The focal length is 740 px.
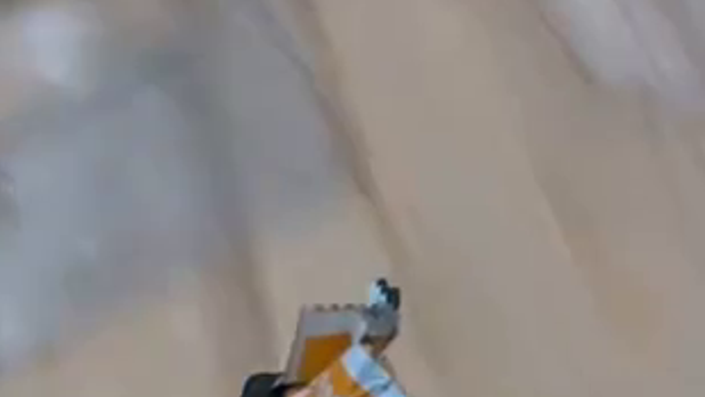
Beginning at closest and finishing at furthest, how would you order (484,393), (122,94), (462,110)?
(484,393) → (462,110) → (122,94)

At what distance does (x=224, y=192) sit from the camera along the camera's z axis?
284 mm

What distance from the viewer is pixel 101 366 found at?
0.897 feet

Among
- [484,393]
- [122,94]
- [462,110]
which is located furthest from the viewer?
[122,94]

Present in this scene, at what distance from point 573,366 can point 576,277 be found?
2.5 centimetres

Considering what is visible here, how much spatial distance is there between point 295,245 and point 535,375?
0.091 metres

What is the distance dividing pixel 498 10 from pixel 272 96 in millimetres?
88

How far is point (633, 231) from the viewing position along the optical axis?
215 mm

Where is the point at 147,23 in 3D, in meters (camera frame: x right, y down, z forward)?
(-0.100, -0.084, 0.360)

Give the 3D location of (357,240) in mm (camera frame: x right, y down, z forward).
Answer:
(1, 14, 250)

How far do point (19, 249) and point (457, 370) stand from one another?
0.215 metres

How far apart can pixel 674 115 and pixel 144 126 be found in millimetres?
206

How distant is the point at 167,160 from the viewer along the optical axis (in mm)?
308

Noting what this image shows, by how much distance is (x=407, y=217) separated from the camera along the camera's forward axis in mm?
246

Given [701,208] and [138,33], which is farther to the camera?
[138,33]

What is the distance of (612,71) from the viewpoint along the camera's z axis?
0.241 meters

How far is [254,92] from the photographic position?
303 mm

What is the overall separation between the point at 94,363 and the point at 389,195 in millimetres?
131

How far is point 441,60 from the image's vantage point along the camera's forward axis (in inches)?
10.64

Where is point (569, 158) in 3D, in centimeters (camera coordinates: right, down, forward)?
(6.3, -1.1, 23.3)

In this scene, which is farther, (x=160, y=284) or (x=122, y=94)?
(x=122, y=94)

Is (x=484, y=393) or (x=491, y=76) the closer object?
(x=484, y=393)

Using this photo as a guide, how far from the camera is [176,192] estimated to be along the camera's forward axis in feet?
0.971
